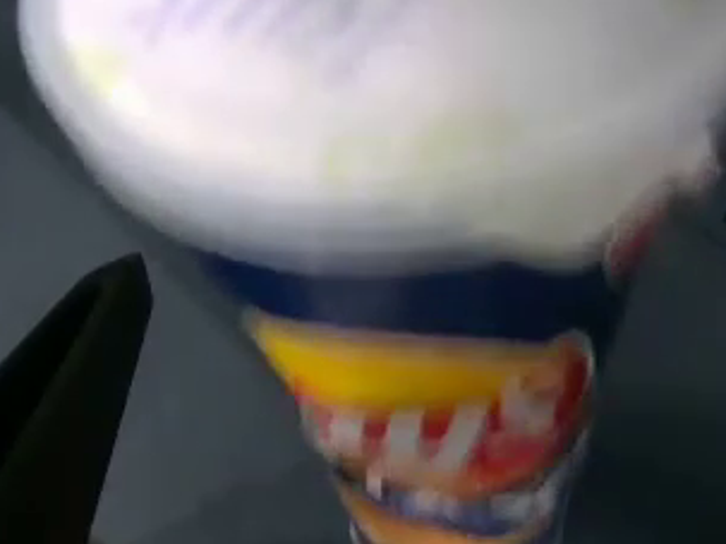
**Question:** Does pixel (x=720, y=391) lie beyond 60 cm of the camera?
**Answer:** No

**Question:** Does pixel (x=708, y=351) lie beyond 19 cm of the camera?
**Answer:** Yes

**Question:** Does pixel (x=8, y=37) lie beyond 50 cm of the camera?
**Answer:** No

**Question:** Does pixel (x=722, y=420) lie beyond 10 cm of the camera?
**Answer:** Yes

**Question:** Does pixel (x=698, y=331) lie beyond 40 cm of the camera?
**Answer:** No

